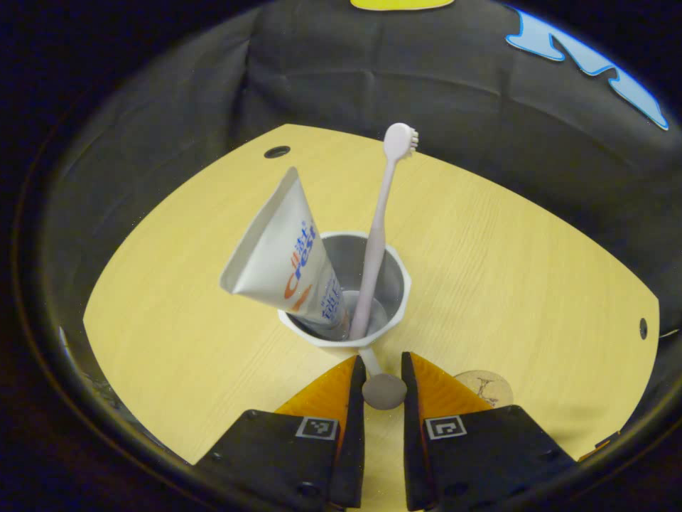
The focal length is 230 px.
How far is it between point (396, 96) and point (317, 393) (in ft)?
2.121

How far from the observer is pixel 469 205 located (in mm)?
344

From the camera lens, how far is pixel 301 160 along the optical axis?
451 millimetres

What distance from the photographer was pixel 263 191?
0.398m

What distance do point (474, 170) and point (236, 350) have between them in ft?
2.011

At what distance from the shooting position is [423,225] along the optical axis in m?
0.324

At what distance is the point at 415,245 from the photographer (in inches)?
12.01

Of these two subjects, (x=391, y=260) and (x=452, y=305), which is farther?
(x=452, y=305)

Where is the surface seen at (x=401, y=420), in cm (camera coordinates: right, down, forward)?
(5.5, 19.9, 17.2)

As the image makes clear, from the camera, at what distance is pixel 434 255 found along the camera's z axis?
0.292 metres

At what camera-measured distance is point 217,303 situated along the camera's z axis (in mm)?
276

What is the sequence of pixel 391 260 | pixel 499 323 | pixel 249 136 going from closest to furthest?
pixel 391 260 → pixel 499 323 → pixel 249 136

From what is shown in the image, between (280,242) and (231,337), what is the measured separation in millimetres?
236

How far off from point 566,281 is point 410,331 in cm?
30.0

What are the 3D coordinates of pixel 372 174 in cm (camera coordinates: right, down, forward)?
(5.6, -17.8, 40.4)

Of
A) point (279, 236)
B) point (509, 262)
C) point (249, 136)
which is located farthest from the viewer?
point (249, 136)

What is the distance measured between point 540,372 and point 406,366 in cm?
23.7

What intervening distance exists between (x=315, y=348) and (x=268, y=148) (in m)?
0.527

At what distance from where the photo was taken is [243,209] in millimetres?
374

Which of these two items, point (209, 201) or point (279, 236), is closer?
point (279, 236)

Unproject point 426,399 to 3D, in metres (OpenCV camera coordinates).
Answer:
(0.038, 0.079, 0.082)

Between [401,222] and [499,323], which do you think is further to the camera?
[401,222]

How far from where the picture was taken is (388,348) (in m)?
0.228
